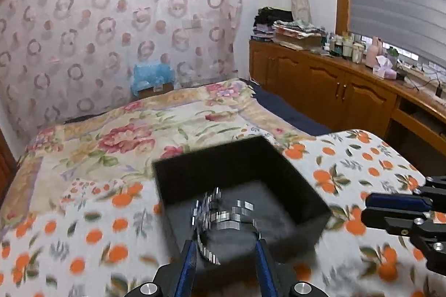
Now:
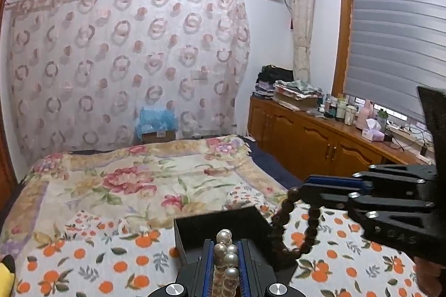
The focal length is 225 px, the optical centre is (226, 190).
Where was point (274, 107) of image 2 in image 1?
[276, 49]
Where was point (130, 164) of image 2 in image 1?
[126, 121]
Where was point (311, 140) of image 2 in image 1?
[319, 79]
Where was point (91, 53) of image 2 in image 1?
[73, 21]
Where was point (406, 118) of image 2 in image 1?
[417, 57]
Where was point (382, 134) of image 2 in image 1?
[395, 72]
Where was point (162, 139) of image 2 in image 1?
[159, 92]
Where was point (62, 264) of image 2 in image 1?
[33, 244]
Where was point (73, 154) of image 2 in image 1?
[67, 124]
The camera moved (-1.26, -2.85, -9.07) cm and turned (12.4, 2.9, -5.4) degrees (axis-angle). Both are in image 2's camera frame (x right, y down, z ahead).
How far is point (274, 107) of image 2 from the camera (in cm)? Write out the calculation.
Match in image 1: (276, 49)
Lens distortion: too large to triangulate
Depth ≈ 193.8 cm
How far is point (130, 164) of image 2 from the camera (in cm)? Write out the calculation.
Match in image 1: (126, 121)
Lens distortion: too large to triangulate
Depth ≈ 117.3 cm
